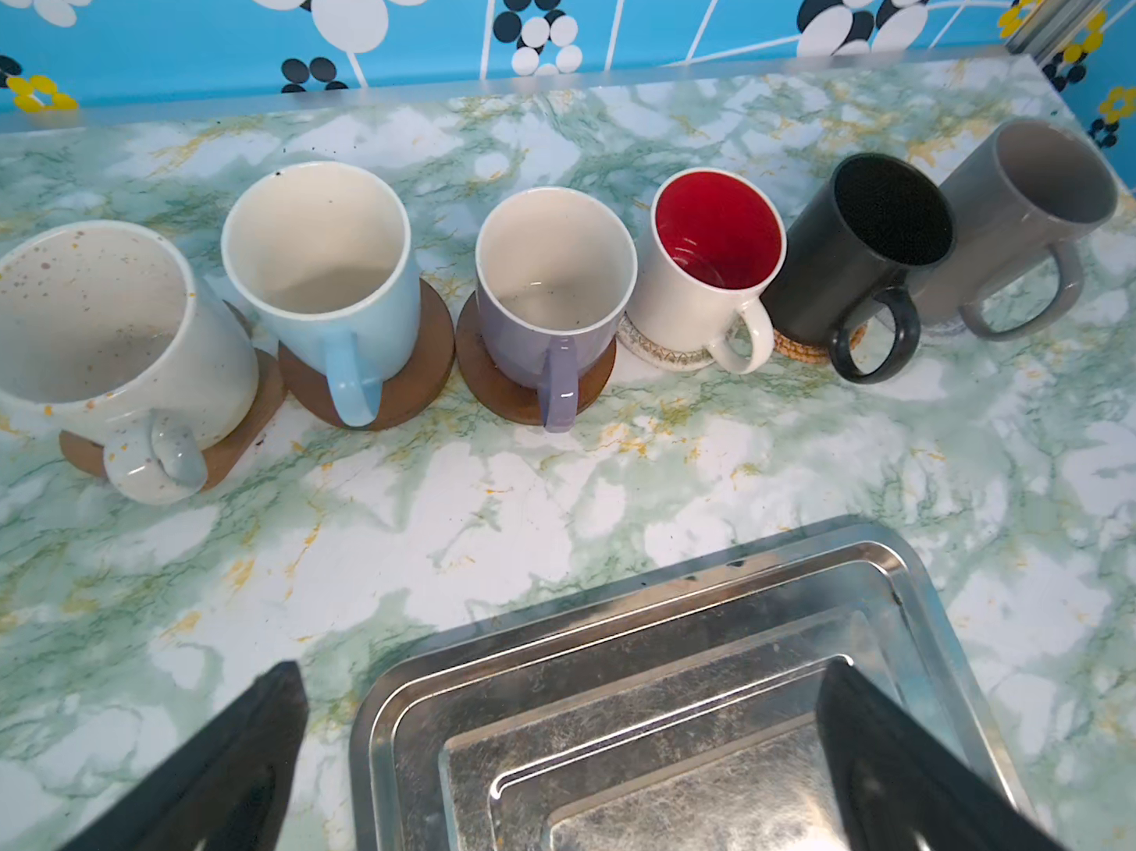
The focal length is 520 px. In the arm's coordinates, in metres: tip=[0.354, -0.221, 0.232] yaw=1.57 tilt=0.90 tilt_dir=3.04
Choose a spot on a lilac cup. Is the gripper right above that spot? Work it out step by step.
Lilac cup: pixel (553, 250)
Going straight down, the gripper lands at: (501, 659)
Gap right in the picture ≈ 0.023 m
Gap up in the picture ≈ 0.221 m
Picture right, in the arm's axes = (cos(yaw), sin(yaw)) = (cos(1.57), sin(1.57)) = (0.001, 1.000)
Picture up, in the arm's axes = (-sin(yaw), cos(yaw)) = (-1.000, 0.001)
Move = gap right · picture right + gap up · picture up = 0.023 · (0.001, 1.000) + 0.221 · (-1.000, 0.001) = (-0.221, 0.023) m
Goal = tip + move = (0.354, -0.221) + (-0.221, 0.023) = (0.133, -0.198) m
Length of the move = √((-0.221)² + 0.023²) = 0.222 m
Lined up (within 0.02 m)? 0.222 ≥ 0.02, so no
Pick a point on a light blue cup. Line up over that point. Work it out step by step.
Light blue cup: pixel (319, 263)
Going straight down, the gripper lands at: (501, 659)
Gap right in the picture ≈ -0.113 m
Gap up in the picture ≈ 0.191 m
Picture right, in the arm's axes = (cos(yaw), sin(yaw)) = (cos(1.57), sin(1.57)) = (0.001, 1.000)
Picture up, in the arm's axes = (-sin(yaw), cos(yaw)) = (-1.000, 0.001)
Move = gap right · picture right + gap up · picture up = -0.113 · (0.001, 1.000) + 0.191 · (-1.000, 0.001) = (-0.191, -0.113) m
Goal = tip + move = (0.354, -0.221) + (-0.191, -0.113) = (0.163, -0.334) m
Length of the move = √((-0.191)² + (-0.113)²) = 0.222 m
Lined up before moving (within 0.02 m)? 0.222 ≥ 0.02, so no
